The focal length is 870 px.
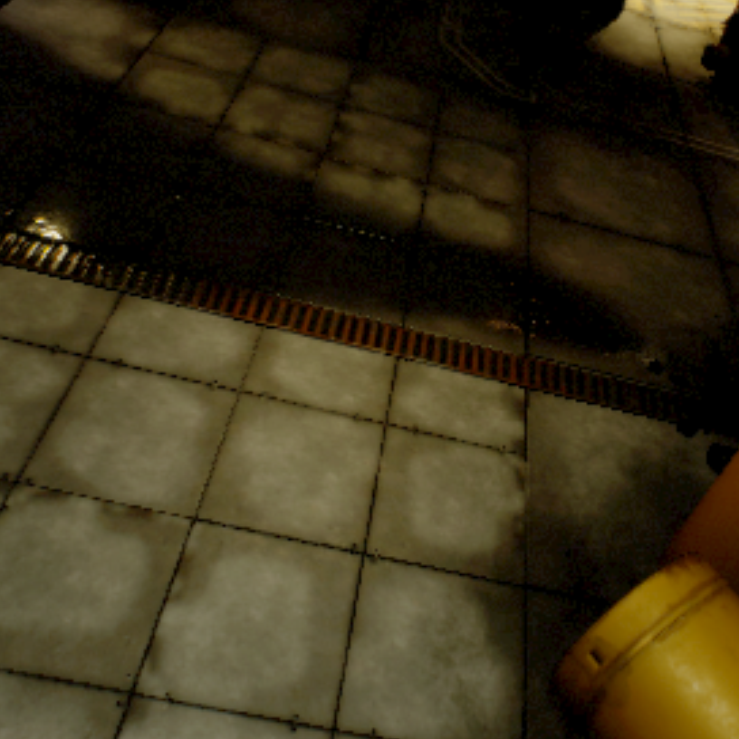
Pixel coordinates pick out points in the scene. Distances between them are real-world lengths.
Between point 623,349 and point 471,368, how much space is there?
1.08 meters

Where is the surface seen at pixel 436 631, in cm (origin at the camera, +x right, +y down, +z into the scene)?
(31, 108, 383)

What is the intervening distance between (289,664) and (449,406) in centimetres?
160

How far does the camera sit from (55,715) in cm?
338

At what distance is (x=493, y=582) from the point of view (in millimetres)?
4034

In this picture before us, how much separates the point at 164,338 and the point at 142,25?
11.0 ft

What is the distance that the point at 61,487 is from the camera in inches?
157

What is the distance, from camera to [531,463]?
14.9 ft

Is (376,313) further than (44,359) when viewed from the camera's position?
Yes

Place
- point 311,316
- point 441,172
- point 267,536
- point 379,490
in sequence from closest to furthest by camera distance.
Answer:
1. point 267,536
2. point 379,490
3. point 311,316
4. point 441,172

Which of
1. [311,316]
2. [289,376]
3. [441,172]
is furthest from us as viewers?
[441,172]

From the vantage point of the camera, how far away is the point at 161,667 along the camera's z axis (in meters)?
3.55

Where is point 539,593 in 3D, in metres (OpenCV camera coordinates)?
(0.80, 1.00, 4.04)

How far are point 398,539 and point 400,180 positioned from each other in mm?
2852

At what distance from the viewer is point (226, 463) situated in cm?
420

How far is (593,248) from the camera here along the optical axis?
594 centimetres

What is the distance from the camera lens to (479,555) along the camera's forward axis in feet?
13.5

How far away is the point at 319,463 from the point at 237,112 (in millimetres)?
3049

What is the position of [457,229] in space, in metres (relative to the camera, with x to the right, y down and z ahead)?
(0.62, -0.96, 5.77)

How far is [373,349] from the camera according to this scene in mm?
4855

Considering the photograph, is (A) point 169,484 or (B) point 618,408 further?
(B) point 618,408

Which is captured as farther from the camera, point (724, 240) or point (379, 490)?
point (724, 240)

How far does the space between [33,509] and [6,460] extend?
0.93 ft
